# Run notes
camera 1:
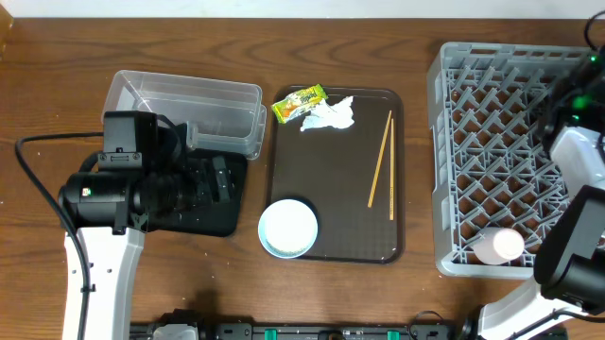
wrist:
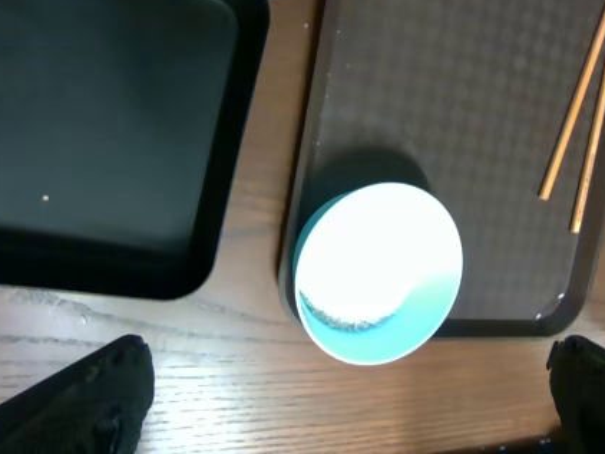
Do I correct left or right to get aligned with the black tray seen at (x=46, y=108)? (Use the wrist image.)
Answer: Left
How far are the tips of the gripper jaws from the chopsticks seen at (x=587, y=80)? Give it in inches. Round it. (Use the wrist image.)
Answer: Roughly 16 inches
